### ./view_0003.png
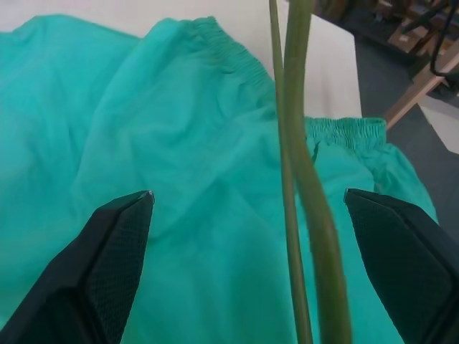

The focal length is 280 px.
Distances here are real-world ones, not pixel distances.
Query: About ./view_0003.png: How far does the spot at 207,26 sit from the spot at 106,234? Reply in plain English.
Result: About 9.2 inches, straight-line.
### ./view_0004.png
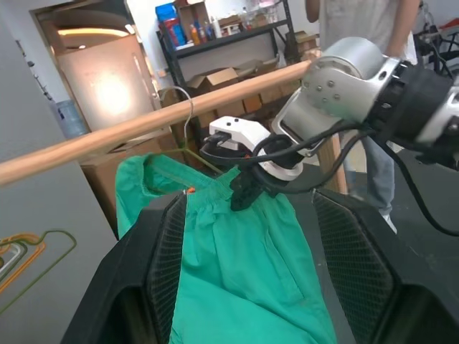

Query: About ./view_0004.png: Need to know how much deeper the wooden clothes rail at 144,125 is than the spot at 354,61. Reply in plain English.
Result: Around 4.5 inches, I think.
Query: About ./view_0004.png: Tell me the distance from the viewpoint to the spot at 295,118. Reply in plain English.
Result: 11.0 inches or so.
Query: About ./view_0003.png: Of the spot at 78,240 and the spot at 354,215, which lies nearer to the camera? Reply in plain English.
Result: The spot at 78,240 is closest.
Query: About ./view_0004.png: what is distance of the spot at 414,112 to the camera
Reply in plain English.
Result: Depth: 8.6 inches.
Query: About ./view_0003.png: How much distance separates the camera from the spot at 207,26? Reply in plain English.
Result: Maybe 9.8 inches.
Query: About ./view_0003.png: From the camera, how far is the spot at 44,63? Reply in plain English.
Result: Depth: 7.7 inches.
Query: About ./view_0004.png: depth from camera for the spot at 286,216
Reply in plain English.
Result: Somewhere near 13.3 inches.
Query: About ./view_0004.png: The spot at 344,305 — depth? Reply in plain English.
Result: The spot at 344,305 sits about 3.3 inches away.
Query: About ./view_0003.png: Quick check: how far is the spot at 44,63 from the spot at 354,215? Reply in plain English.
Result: My estimate is 8.7 inches.
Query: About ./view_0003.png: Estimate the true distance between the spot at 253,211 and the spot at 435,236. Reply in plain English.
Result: 4.4 inches
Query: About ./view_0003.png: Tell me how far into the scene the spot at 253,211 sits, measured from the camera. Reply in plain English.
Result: Looks like 6.8 inches.
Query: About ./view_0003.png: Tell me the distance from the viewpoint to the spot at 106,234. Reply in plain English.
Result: 2.6 inches or so.
